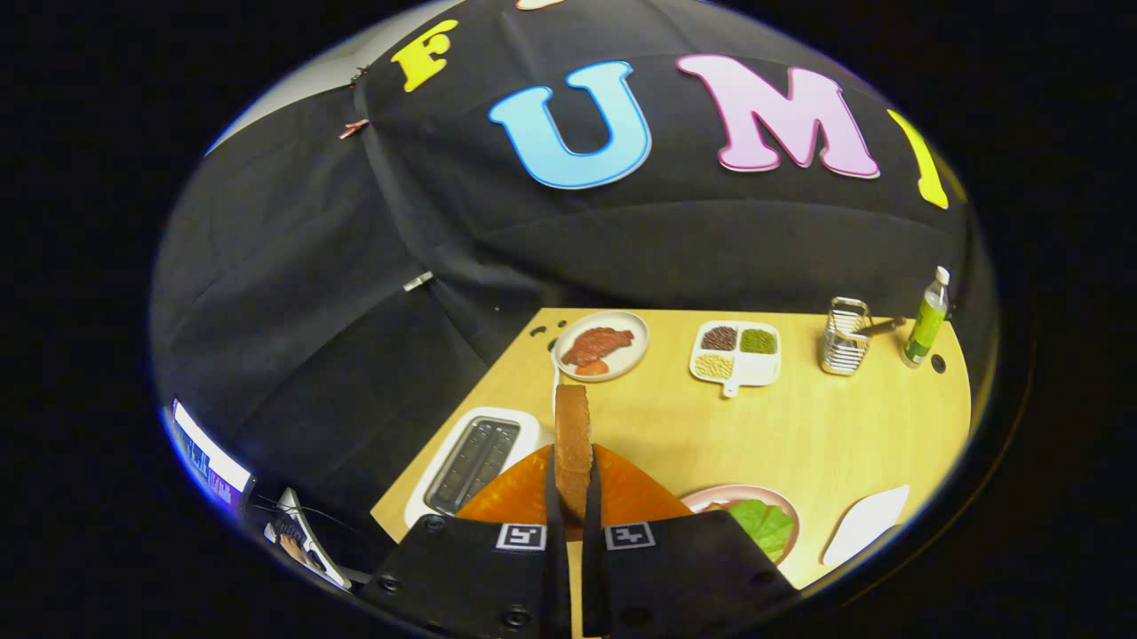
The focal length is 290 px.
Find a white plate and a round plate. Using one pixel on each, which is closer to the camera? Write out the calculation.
White plate: at (756, 371), depth ≈ 42.6 cm
Round plate: at (622, 320), depth ≈ 66.4 cm
Compare the depths: 42.6 < 66.4
Answer: white plate
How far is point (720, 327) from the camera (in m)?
0.545
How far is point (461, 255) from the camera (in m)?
0.869
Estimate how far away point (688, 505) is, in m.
0.281
